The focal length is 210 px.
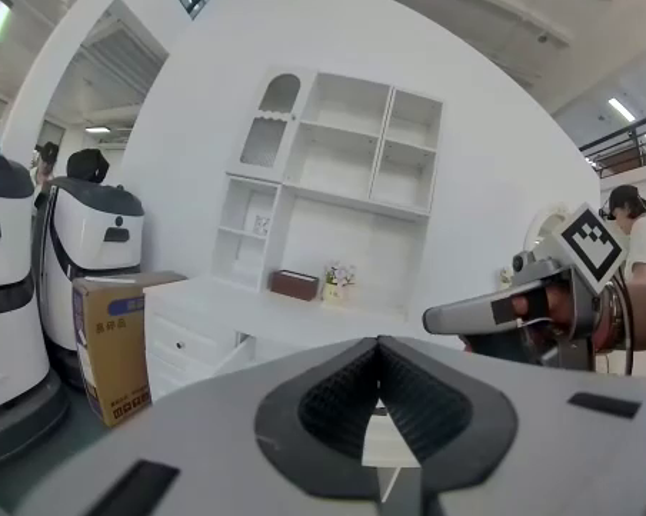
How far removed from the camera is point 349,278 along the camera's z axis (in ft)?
3.41

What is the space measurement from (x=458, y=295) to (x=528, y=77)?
5.82 m

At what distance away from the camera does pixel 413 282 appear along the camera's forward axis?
3.171 ft

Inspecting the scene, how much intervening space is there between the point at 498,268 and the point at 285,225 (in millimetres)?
1288

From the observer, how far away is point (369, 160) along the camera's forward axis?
1.12 m

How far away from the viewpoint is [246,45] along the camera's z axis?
1.22 meters

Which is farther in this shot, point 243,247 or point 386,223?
point 243,247

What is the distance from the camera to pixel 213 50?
1272 mm

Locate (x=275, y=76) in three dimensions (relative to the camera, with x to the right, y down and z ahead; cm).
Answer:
(-30.8, -95.4, 93.4)

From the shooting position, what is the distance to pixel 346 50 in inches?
42.95

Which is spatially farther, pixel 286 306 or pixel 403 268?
pixel 403 268

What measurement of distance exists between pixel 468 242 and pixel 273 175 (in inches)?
44.17

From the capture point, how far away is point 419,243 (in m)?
0.97

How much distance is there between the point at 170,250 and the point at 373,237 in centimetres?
133.6

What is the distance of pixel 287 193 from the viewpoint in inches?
42.36

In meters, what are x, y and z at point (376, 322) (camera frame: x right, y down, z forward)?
(0.221, 0.281, 0.902)

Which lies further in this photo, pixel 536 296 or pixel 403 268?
pixel 403 268

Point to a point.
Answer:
(379, 348)
